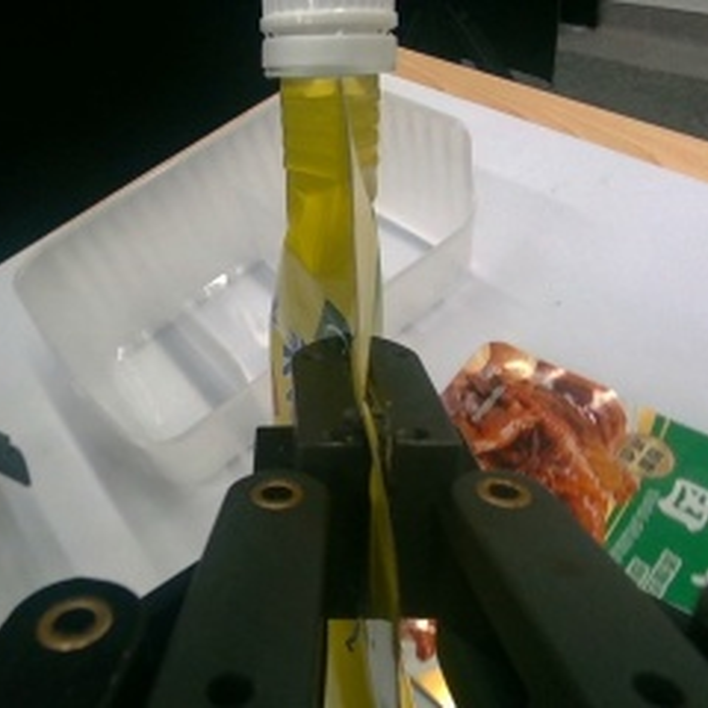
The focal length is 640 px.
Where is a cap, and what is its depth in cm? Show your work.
Pixel: (328, 33)
Endpoints: (264, 39), (396, 39)
Size in the image = 396 - 264 = 132 px
True size ~ 2.0 cm
Depth = focal length * true size / size in the image = 640 * 2.0 / 132 = 9.7 cm
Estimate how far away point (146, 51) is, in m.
1.216
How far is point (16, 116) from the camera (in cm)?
113.4
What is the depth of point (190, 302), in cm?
43.2
